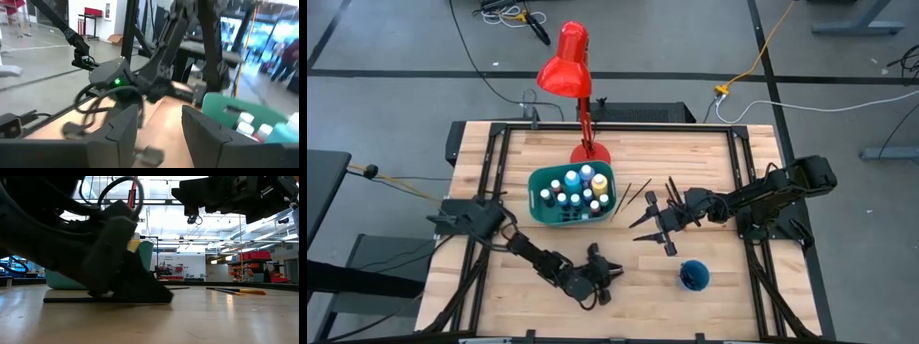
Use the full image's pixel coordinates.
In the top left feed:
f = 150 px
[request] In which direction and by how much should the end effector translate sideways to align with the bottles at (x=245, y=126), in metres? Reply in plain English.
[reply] The sideways correction needed to align the end effector with the bottles at (x=245, y=126) is 0.185 metres to the right.
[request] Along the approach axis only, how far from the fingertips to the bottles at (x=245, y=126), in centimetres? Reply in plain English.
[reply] In the gripper's forward direction, the gap from the tips to the bottles at (x=245, y=126) measures 15.7 centimetres.
